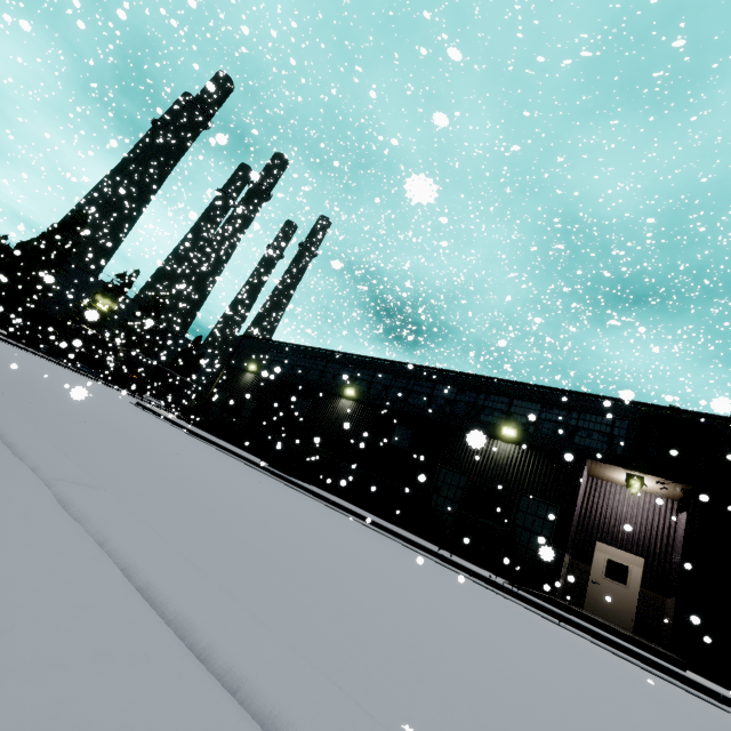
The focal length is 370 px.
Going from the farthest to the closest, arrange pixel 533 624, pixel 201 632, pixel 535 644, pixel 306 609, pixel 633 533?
pixel 633 533, pixel 533 624, pixel 535 644, pixel 306 609, pixel 201 632

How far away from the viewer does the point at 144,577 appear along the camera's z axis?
51.3 inches

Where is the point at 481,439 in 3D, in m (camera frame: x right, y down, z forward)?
(0.96, 0.61, 3.04)

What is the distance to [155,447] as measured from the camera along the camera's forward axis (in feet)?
25.7

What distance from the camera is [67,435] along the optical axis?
15.6 ft

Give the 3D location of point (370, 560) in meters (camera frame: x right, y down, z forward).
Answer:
(0.08, 3.16, 5.92)

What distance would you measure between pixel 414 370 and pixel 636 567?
12121 mm

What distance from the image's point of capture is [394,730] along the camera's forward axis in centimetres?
163

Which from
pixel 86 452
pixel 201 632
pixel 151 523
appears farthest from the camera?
pixel 86 452

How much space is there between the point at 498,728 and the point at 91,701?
2.37 meters

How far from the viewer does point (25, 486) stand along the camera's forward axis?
1.70 meters

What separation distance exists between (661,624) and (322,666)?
53.6 feet

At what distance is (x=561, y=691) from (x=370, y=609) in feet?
6.68

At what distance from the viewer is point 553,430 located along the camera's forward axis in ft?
50.0

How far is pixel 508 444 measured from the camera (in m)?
15.7

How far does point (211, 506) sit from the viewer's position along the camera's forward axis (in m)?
4.47

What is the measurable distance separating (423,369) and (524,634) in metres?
14.5

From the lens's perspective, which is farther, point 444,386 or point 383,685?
point 444,386

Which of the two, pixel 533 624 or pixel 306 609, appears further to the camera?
pixel 533 624

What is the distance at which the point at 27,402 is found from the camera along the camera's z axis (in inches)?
234

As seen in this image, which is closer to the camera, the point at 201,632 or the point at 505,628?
the point at 201,632

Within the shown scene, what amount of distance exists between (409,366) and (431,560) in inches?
265

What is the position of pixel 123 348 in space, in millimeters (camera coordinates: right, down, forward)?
(-32138, -2203, 48625)
